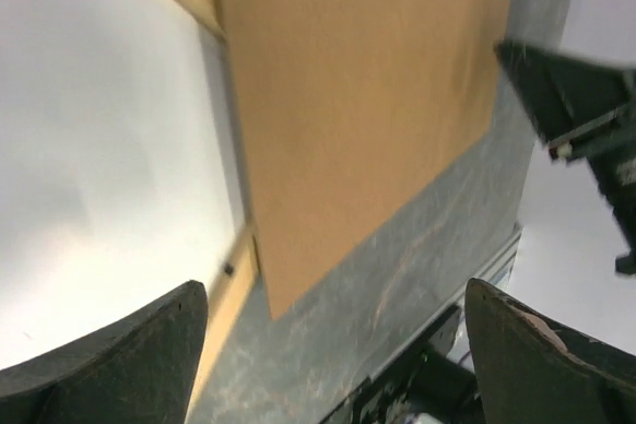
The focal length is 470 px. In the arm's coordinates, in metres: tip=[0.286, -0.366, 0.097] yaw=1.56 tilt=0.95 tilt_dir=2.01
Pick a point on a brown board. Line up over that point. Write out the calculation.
Brown board: at (360, 43)
Going straight down, the gripper lands at: (170, 211)
Error right in the picture ≈ 0.116 m
Error up in the picture ≈ 0.053 m
Picture right, in the arm's axes = (cos(yaw), sin(yaw)) = (cos(1.56), sin(1.56)) = (0.011, 1.000)
Picture up, in the arm's axes = (-sin(yaw), cos(yaw)) = (-1.000, 0.011)
Move = error right × picture right + error up × picture up = 0.116 × (0.011, 1.000) + 0.053 × (-1.000, 0.011) = (-0.052, 0.117) m
New position = tip + move = (0.286, -0.366) + (-0.052, 0.117) = (0.234, -0.249) m
Length of the move = √((-0.052)² + 0.117²) = 0.128 m
Lined up to begin with (within 0.02 m)? 0.128 ≥ 0.02, so no
